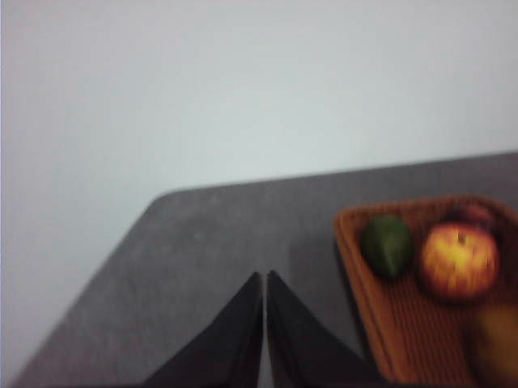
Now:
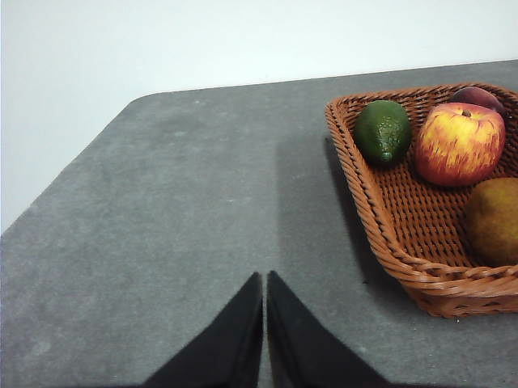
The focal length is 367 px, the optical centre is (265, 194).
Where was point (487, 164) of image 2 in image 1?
[485, 287]
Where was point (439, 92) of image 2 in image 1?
[436, 206]
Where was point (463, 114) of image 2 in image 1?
[459, 239]
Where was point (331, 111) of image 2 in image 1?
[338, 225]
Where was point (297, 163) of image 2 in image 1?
[310, 271]
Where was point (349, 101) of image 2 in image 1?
[354, 215]
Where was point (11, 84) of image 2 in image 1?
[45, 186]
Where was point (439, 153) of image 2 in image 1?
[441, 275]
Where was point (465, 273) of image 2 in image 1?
out of view
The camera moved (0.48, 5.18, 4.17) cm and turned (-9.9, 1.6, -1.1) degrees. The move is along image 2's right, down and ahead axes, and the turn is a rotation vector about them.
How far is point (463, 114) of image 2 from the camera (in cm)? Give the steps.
Match in image 1: (459, 239)
Lens distortion: small
Without the rotation = (459, 239) rotated by (9.9, -1.6, 1.1) degrees = (445, 179)
Parallax in y = 179 - 114 = 65 px
Pixels from centre = 179 - 194 = -15 px
Depth = (focal length * move down - pixels from centre * move ahead) / parallax = (367 * 5.18 - (-15) * 4.17) / 65 = (1901.06 - (-62.55)) / 65 = 1963.61 / 65 = 30.2 cm
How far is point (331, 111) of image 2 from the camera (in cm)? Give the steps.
Match in image 1: (338, 225)
Lens distortion: small
Without the rotation = (338, 225) rotated by (9.9, -1.6, 1.1) degrees = (327, 163)
Parallax in y = 163 - 111 = 52 px
Pixels from centre = 163 - 194 = -31 px
Depth = (focal length * move down - pixels from centre * move ahead) / parallax = (367 * 5.18 - (-31) * 4.17) / 52 = (1901.06 - (-129.27)) / 52 = 2030.33 / 52 = 39.0 cm
